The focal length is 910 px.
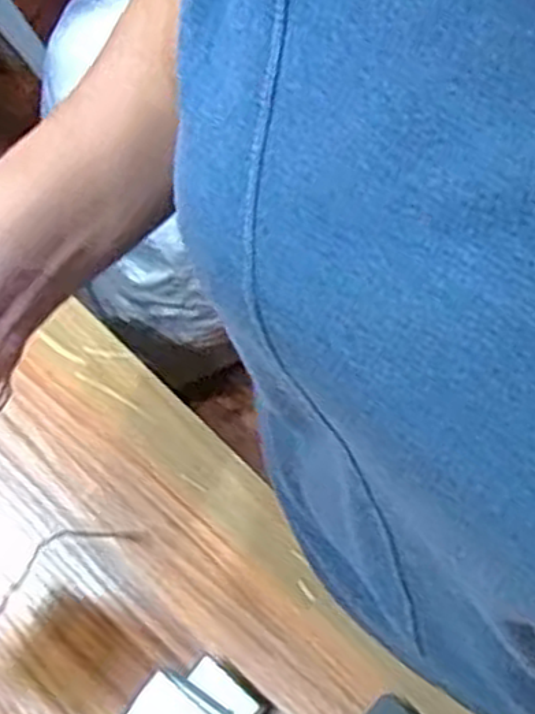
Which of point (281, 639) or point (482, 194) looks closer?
point (482, 194)

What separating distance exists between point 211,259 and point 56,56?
3.337ft

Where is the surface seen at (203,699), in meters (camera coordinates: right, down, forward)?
(-0.029, 0.158, 0.449)

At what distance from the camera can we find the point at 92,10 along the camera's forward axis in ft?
3.960

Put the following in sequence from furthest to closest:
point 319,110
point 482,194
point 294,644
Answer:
1. point 294,644
2. point 319,110
3. point 482,194

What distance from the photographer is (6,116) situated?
70.89 inches

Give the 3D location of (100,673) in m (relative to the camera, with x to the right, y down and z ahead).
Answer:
(-0.083, 0.158, 0.490)

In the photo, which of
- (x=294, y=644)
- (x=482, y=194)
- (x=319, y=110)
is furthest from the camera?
(x=294, y=644)

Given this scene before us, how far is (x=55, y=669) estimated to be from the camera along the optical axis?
0.492m

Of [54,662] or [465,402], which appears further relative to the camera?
[54,662]

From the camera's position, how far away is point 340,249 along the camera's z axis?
226 mm

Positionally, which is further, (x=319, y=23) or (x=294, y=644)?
(x=294, y=644)

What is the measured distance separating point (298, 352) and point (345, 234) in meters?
0.040

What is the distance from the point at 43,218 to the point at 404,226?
14.3 cm

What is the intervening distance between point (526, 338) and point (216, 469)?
34.2 centimetres

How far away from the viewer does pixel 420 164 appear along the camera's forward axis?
0.672 feet

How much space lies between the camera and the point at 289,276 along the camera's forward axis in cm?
23.7

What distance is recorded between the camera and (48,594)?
1.669ft

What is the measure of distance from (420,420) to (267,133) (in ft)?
0.269

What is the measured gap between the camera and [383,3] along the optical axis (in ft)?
0.641

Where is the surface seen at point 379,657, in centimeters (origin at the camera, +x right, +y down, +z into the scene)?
(5.7, 14.7, 47.0)

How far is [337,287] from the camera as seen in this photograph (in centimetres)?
22.9
